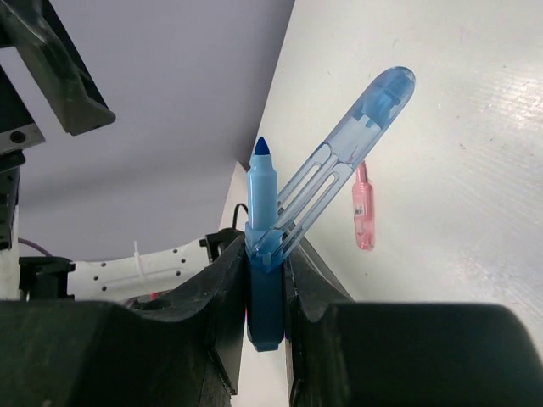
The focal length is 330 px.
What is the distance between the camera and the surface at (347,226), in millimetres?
467 mm

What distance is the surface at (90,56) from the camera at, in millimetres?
559 mm

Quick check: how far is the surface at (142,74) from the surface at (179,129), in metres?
0.126 m

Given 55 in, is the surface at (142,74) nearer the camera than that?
Yes

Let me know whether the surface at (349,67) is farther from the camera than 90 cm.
No

